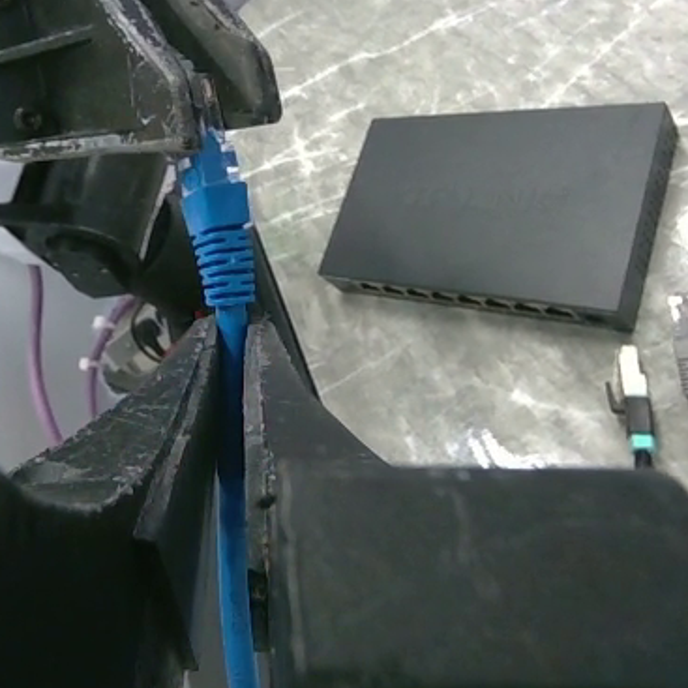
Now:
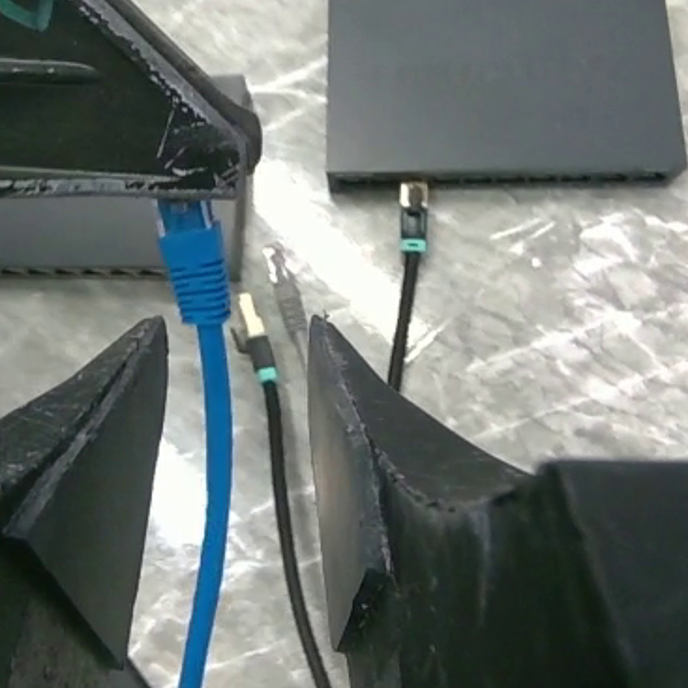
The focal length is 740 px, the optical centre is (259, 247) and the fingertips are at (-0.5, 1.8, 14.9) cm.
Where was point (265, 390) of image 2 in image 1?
[636, 460]
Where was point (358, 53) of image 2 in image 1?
out of view
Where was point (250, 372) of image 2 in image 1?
[623, 436]
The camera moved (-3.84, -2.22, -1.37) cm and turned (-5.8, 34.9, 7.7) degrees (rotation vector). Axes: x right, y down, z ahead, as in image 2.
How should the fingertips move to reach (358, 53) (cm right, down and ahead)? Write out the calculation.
Match in image 1: out of view, so can't triangulate
Depth ≈ 36.0 cm
Right of the camera = (x − centre x) × depth ÷ focal length = (358 − 259) × 36.0 ÷ 740 = 4.8 cm
Down from the camera = (y − centre y) × depth ÷ focal length = (53 − 247) × 36.0 ÷ 740 = -9.4 cm
Offset = (right, down, depth) − fingertips = (4.8, -9.4, 36.0) − (-0.5, 1.8, 14.9) = (5.3, -11.2, 21.1) cm
Would the fingertips close on that exact spot? no
